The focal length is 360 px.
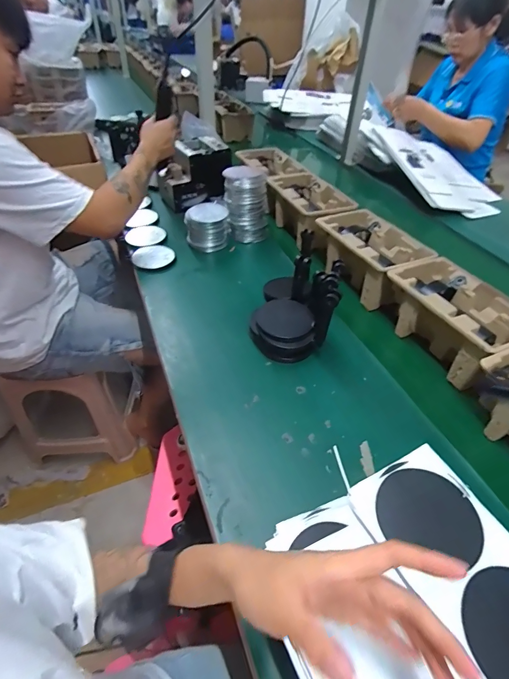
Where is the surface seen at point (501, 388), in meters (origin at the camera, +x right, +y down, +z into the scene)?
(0.227, 0.045, 0.329)

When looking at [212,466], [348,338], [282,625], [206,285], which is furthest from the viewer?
[206,285]

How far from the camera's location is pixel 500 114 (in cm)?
139.7

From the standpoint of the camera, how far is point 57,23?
200.1 cm

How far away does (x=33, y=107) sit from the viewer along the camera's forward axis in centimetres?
152.7

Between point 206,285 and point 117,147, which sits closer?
point 206,285

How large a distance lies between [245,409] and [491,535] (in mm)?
322

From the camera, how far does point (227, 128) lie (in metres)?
1.496

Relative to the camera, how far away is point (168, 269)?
801 millimetres

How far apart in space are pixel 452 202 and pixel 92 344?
110.0cm

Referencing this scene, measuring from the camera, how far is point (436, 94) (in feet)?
5.082

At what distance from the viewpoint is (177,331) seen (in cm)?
65.8

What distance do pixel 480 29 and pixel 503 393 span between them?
1.714 meters

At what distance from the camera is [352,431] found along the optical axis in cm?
52.0

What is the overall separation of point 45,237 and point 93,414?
0.640 meters

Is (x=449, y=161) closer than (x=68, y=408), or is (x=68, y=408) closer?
(x=449, y=161)

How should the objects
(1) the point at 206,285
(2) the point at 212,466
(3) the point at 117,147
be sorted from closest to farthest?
(2) the point at 212,466 < (1) the point at 206,285 < (3) the point at 117,147

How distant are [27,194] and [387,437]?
2.488ft

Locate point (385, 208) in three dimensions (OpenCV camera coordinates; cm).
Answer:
(46.4, -46.6, 126.9)

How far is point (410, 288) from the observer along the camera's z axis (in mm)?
615

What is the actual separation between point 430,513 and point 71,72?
2.453 metres

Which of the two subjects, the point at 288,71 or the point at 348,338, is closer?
the point at 348,338

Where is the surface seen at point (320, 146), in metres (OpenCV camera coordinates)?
(0.297, -0.861, 1.597)
